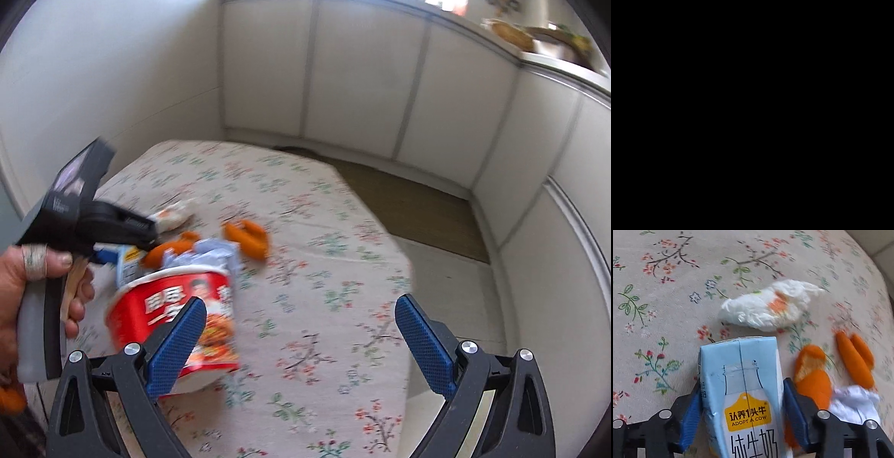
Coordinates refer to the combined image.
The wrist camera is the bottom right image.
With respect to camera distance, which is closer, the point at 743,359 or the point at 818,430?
the point at 818,430

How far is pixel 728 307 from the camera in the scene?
0.12 m

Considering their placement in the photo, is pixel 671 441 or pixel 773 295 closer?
pixel 671 441

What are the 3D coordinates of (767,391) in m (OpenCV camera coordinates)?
(0.008, 0.028, 0.100)

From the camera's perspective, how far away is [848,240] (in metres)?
0.23

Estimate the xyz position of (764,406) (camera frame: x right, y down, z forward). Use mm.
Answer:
(7, 37, 99)

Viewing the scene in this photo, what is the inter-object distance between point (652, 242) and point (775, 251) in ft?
0.42

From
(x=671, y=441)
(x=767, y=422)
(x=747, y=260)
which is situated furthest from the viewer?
(x=747, y=260)

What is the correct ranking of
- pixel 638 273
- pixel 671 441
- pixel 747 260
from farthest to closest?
pixel 747 260 → pixel 638 273 → pixel 671 441

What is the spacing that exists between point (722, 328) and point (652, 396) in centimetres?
8.0

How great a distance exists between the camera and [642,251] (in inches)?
4.72

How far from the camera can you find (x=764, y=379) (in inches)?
3.93

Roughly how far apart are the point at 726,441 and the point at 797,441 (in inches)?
1.64

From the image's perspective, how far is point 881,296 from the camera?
0.819 feet

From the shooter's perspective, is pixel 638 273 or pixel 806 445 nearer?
pixel 806 445

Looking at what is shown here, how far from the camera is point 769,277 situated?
0.514 ft

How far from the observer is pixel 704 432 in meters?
0.12

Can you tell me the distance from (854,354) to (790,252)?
0.13 m

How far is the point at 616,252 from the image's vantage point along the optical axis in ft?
0.36

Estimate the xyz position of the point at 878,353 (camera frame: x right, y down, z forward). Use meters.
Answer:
(0.196, 0.015, 0.213)

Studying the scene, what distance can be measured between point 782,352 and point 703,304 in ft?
0.27

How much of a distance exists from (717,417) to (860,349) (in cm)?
17.4

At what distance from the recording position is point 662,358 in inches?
4.63
